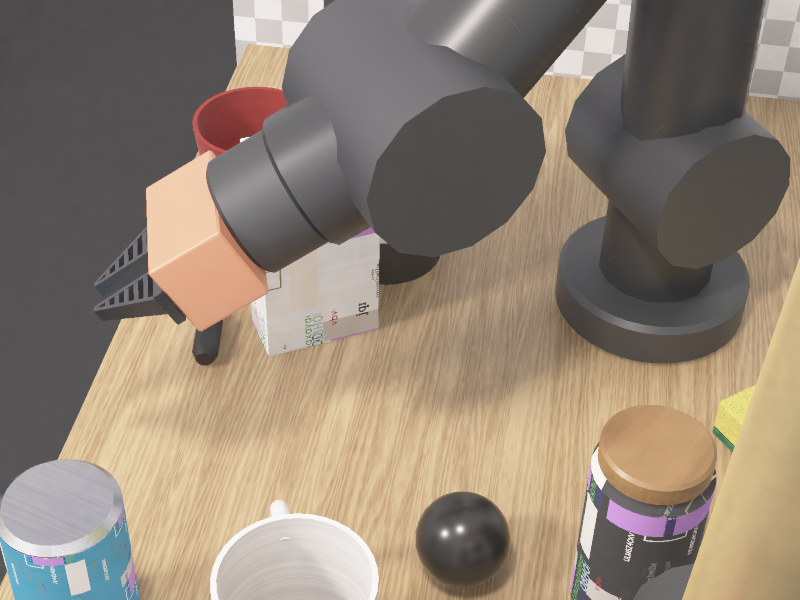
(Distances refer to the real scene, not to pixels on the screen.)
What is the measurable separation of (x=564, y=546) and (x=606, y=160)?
257 mm

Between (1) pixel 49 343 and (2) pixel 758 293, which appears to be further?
(1) pixel 49 343

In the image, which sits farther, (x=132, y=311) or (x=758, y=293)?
(x=758, y=293)

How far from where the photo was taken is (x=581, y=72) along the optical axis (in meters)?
1.264

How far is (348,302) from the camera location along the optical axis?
0.985m

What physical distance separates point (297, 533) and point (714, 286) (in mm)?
395

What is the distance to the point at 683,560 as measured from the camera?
0.771 metres

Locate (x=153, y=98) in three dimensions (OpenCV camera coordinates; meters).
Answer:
(-0.482, -0.394, 2.747)

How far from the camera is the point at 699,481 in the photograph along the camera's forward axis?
733 millimetres

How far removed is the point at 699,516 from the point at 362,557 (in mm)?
181

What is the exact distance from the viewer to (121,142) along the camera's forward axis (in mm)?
2635

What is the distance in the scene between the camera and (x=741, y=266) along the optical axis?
102.1 centimetres

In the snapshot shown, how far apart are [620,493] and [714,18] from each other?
29.3 centimetres

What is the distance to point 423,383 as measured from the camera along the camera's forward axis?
0.974 m

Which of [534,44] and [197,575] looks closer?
[534,44]

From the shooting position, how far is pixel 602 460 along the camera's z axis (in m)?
0.748

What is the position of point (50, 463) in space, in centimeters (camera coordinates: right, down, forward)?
(-18.7, 8.7, 75.1)
